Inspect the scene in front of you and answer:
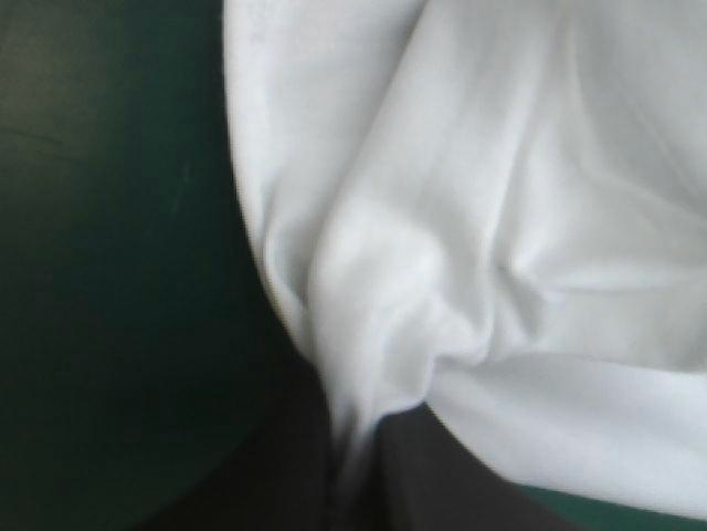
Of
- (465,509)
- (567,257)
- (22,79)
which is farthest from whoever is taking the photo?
(567,257)

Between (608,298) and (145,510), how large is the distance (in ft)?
0.421

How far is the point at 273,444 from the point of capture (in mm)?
78

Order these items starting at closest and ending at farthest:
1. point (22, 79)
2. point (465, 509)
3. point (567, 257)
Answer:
point (465, 509) → point (22, 79) → point (567, 257)

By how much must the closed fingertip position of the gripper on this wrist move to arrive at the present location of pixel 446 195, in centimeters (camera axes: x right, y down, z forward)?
(2.3, -4.2, 1.6)

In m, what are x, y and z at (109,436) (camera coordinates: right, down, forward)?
(-0.054, 0.045, 0.124)

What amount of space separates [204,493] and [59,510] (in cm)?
8.6

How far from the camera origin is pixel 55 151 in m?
0.110

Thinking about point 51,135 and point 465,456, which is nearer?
point 465,456

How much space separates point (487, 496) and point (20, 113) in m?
0.106

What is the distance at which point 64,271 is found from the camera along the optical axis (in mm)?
114

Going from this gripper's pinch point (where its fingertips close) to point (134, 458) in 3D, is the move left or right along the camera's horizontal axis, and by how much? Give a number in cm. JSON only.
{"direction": "left", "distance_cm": 5.1}

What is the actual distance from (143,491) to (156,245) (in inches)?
2.35

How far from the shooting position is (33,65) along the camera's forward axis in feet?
0.348

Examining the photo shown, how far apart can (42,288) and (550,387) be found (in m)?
0.124

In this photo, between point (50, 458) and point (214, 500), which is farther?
point (50, 458)

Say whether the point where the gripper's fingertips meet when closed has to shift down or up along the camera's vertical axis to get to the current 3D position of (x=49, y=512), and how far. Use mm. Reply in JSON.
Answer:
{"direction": "down", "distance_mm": 32}

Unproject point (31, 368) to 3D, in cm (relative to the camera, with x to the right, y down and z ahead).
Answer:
(-6.8, 2.8, 11.8)

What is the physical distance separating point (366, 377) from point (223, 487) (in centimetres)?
3.8

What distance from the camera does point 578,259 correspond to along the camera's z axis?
146 mm

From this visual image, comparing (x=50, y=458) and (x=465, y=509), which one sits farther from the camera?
(x=50, y=458)

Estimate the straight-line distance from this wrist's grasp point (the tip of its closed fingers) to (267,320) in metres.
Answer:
0.024

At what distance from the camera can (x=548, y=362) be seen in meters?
0.144

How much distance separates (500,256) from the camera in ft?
0.465

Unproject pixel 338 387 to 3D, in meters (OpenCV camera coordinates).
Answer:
(-0.002, 0.027, 0.097)

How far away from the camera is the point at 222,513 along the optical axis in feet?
0.199

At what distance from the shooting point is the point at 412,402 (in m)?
0.091
